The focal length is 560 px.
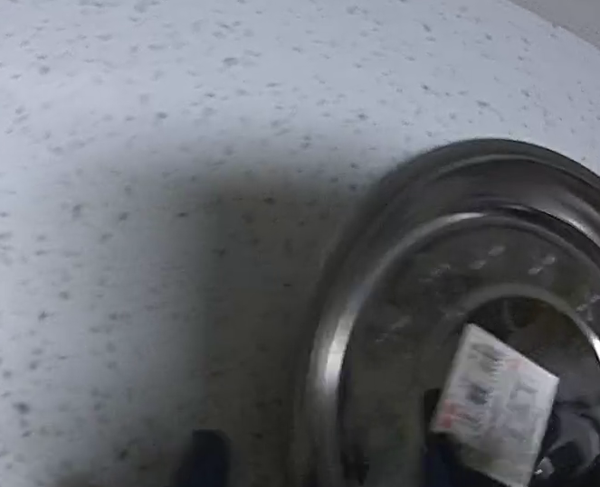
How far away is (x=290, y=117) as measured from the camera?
16.5 centimetres

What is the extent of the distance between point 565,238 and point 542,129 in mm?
57

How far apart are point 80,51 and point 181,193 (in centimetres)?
5.5

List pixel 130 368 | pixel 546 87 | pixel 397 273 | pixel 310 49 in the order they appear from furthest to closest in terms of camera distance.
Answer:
pixel 546 87 > pixel 310 49 > pixel 397 273 > pixel 130 368

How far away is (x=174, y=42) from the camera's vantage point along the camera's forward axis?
0.160 meters

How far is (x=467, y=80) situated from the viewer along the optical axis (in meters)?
0.196

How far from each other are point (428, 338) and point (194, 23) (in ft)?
0.391

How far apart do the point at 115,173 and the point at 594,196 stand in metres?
0.147

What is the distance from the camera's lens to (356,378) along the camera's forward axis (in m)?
0.138

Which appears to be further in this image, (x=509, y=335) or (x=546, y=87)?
(x=546, y=87)

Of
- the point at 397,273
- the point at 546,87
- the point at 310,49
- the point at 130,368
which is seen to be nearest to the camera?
the point at 130,368

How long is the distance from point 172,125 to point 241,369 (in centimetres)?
7.0

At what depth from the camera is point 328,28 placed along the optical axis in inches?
7.15

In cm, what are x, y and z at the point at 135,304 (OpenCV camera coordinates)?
(-4.1, 1.4, 13.3)

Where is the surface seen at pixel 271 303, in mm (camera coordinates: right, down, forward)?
(-8, 15, 145)

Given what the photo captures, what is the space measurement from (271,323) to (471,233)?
0.213 ft

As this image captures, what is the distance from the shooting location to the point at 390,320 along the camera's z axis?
0.147m

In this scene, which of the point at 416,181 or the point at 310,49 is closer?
the point at 416,181

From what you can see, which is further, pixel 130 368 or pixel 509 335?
pixel 509 335

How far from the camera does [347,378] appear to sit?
135 millimetres

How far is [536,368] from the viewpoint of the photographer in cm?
16.0

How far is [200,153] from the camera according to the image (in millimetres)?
152

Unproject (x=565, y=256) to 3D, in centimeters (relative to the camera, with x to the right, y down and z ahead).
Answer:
(8.6, 0.3, 16.8)
